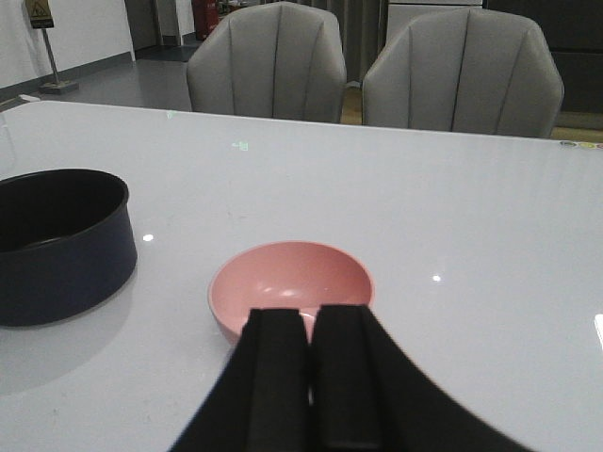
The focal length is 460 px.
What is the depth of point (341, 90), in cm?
127.1
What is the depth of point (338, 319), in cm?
11.2
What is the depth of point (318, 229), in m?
0.57
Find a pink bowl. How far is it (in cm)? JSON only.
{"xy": [298, 275], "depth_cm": 43.4}
